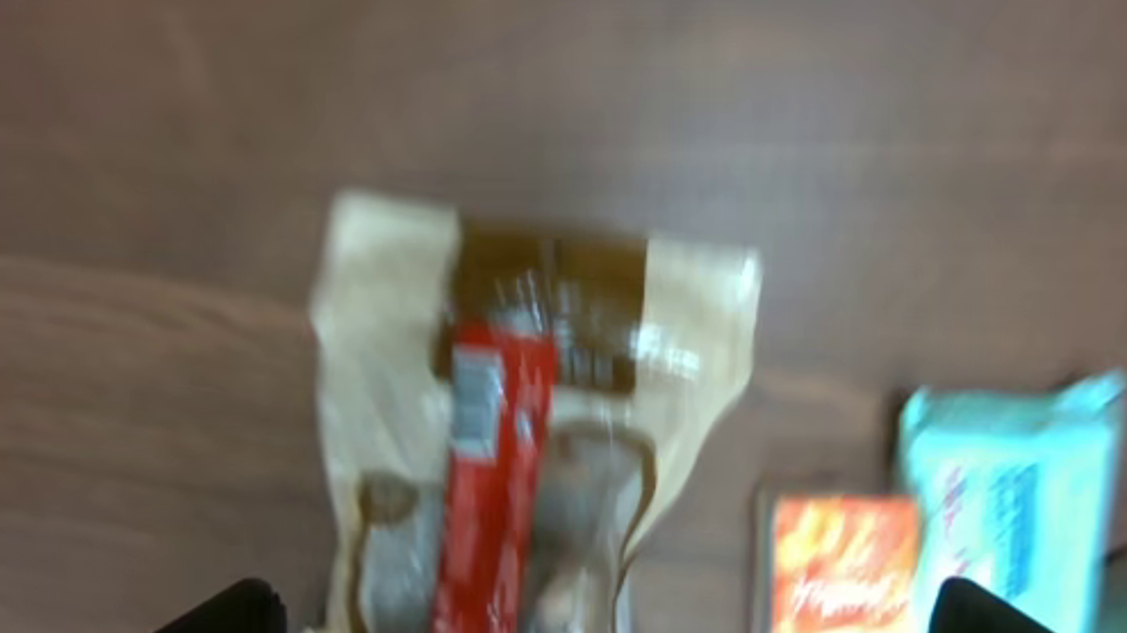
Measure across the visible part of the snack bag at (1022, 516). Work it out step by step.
Physical size ≈ 6.8 cm
Opposite edges: (925, 524), (1109, 509)
Size in the image = √((1109 - 925)² + (524 - 509)²) = 185 px
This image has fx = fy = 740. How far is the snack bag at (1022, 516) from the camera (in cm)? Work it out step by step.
Distance = focal length · physical size / size in the image = 740 · 6.8 / 185 = 27.2 cm
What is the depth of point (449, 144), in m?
0.267
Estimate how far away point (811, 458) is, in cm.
28.4
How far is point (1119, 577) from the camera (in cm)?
28.1
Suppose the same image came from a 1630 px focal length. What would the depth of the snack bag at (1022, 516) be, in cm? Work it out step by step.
Distance = focal length · physical size / size in the image = 1630 · 6.8 / 185 = 59.9 cm
